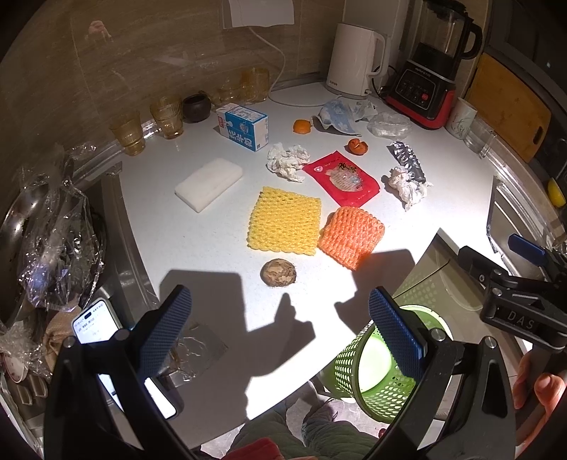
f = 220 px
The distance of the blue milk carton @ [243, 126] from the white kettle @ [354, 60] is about 0.436 m.
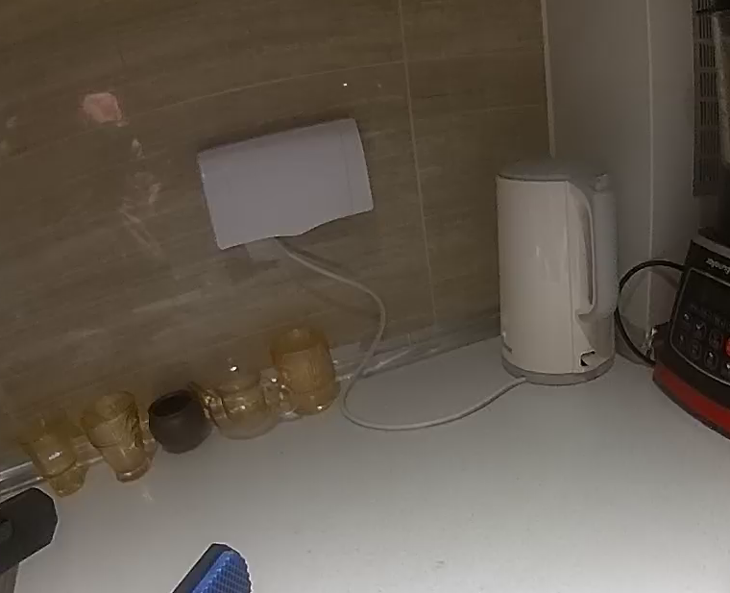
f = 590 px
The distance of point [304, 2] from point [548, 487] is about 0.597 m.
